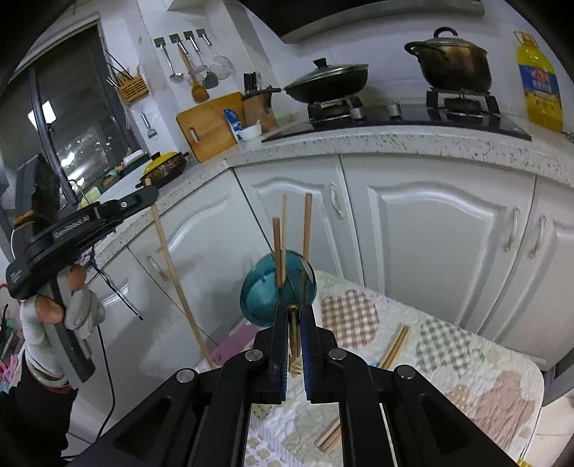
| the teal holder located at (278,293) z-depth | 36.7 cm |
| the wok located at (328,81) z-depth | 51.2 cm |
| depth of the point at (129,311) | 57.6 cm |
| closest between the point at (121,308) and the point at (253,80) | the point at (121,308) |
| the point at (149,91) z distance from camera | 77.3 cm |
